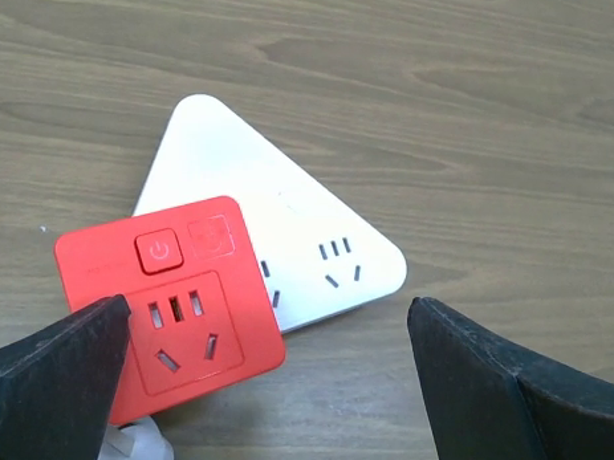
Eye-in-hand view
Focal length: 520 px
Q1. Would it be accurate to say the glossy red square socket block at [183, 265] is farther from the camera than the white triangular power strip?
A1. No

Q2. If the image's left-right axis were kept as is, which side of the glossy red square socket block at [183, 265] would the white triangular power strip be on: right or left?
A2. Right

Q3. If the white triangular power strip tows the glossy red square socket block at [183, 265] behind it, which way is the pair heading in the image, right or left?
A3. Right

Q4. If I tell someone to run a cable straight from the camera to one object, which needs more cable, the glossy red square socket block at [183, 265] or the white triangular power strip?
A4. The white triangular power strip

